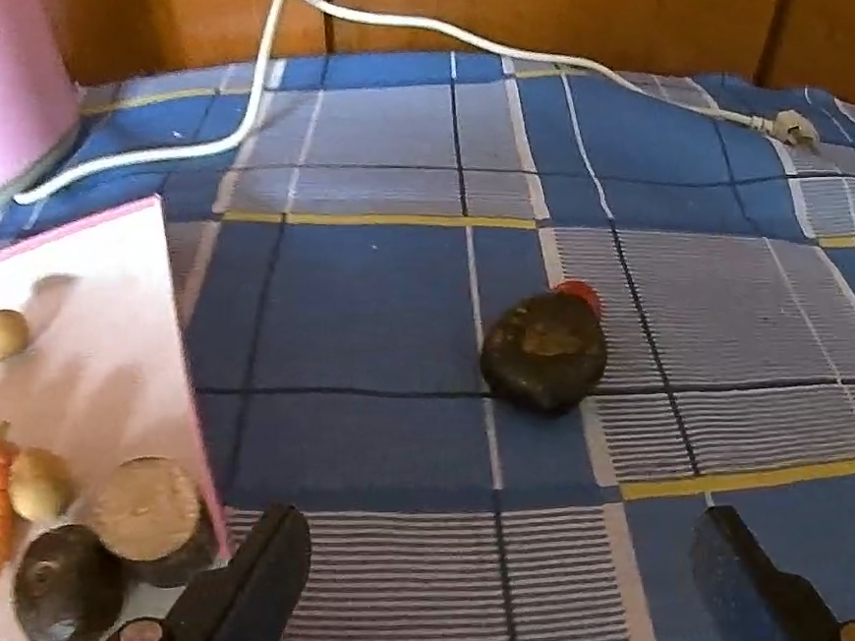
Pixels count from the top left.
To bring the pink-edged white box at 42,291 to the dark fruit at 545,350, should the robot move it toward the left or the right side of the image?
right

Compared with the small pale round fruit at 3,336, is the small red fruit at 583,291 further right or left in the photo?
right

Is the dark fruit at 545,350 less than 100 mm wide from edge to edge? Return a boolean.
true

